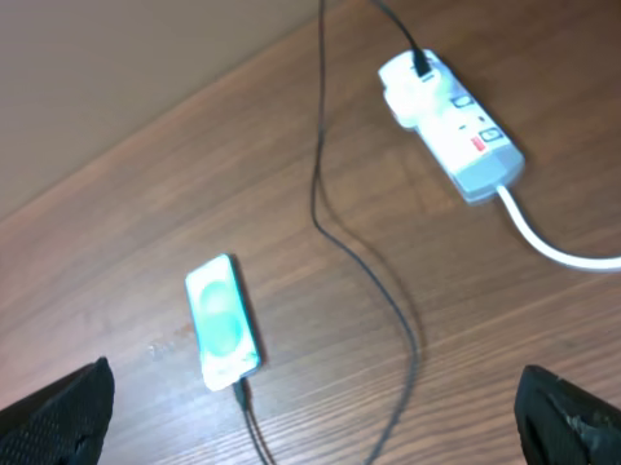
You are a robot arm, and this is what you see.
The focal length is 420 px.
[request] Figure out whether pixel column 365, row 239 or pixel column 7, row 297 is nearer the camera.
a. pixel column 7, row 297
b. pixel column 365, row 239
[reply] b
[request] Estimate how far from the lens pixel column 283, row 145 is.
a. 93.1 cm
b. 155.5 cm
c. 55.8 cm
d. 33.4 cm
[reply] c
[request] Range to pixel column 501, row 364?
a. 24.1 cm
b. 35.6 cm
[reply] b
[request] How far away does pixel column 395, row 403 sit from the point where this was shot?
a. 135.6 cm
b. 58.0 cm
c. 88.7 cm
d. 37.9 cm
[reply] d
